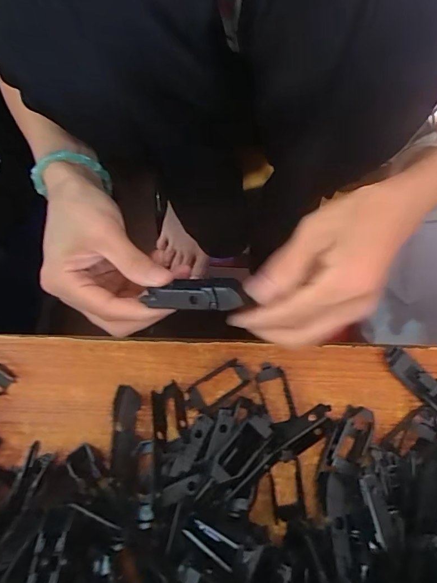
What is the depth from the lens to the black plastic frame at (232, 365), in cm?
27.5
